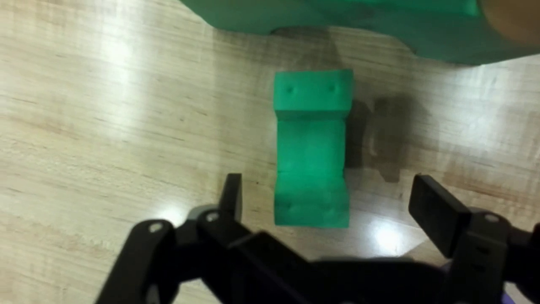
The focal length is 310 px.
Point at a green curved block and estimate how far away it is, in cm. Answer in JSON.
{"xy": [312, 93], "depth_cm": 14.7}
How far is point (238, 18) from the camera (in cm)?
15.0
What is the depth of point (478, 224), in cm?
11.2
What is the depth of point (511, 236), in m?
0.109
